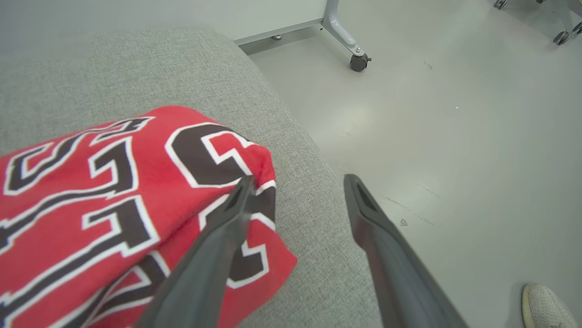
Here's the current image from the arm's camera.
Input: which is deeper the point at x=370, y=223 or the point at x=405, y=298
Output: the point at x=370, y=223
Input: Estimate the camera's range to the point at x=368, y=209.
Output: ~85 mm
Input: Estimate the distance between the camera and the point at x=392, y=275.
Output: ~65 mm
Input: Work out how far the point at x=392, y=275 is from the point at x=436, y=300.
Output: ~12 mm
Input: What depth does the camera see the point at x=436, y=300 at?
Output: ~56 mm
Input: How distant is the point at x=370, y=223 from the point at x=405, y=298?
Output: ~26 mm
